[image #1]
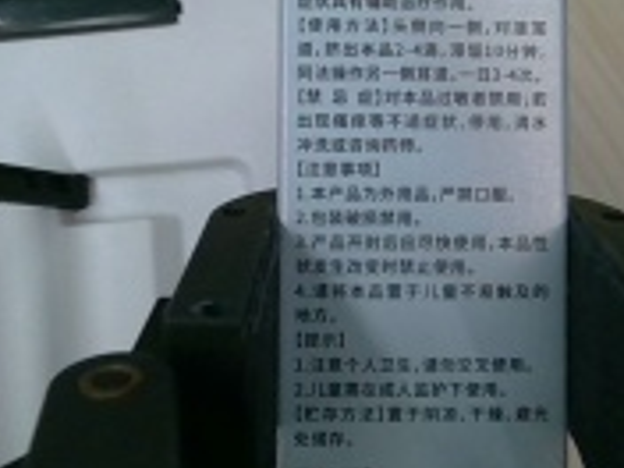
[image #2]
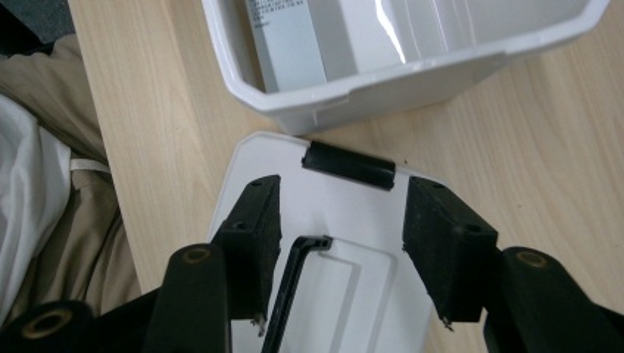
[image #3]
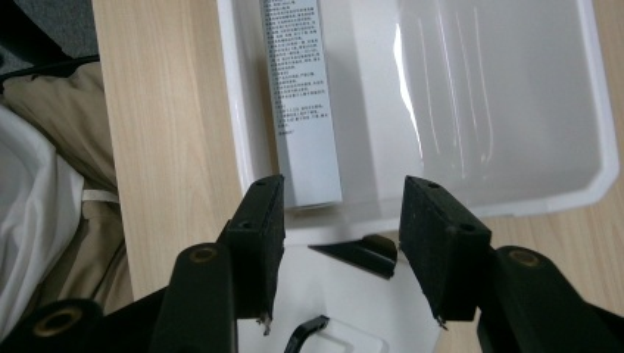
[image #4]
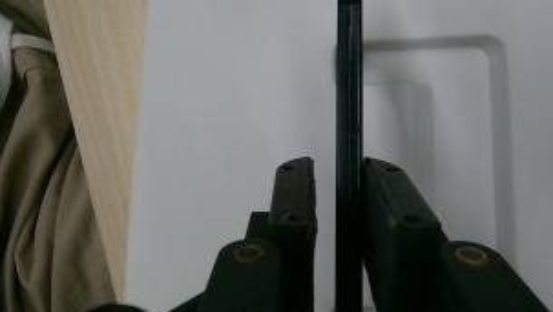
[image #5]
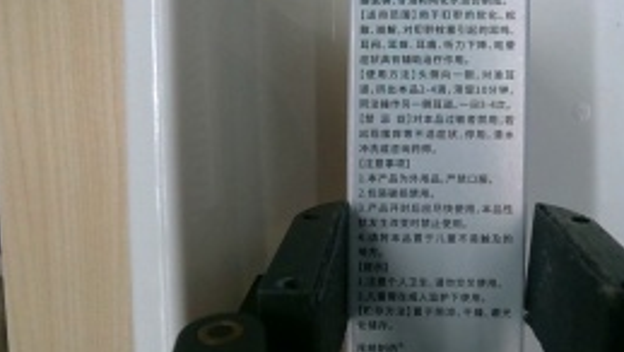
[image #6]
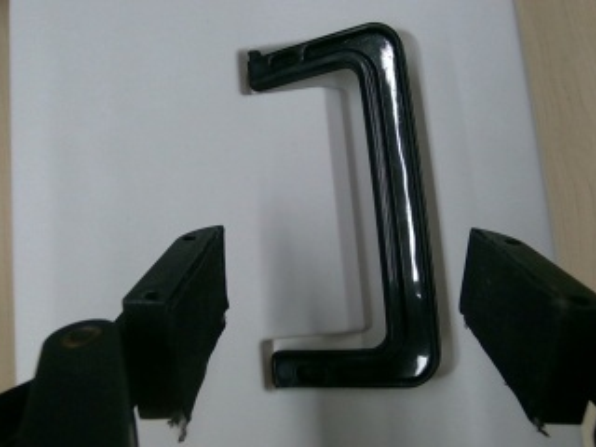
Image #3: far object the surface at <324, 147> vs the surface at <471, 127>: The surface at <471, 127>.
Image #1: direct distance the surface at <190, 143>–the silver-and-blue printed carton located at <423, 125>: 154 millimeters.
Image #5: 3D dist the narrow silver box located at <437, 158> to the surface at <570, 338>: 37 millimeters.
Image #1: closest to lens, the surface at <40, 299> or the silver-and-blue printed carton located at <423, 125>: The silver-and-blue printed carton located at <423, 125>.
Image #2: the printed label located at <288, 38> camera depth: 204 millimeters.
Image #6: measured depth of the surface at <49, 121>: 154 millimeters.
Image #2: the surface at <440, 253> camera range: 78 millimeters.
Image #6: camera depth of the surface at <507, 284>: 79 millimeters.
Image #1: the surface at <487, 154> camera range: 93 millimeters.
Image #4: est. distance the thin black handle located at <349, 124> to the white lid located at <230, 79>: 86 millimeters.
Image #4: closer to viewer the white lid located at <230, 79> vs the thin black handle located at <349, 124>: The thin black handle.
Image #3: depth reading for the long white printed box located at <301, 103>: 188 millimeters.
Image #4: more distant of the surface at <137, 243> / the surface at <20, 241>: The surface at <20, 241>.
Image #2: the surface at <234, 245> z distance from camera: 72 millimeters.
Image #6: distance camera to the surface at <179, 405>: 71 millimeters.
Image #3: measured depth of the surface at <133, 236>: 280 millimeters.
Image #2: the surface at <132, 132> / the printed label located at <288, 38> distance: 162 millimeters.
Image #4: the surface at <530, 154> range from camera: 136 millimeters.
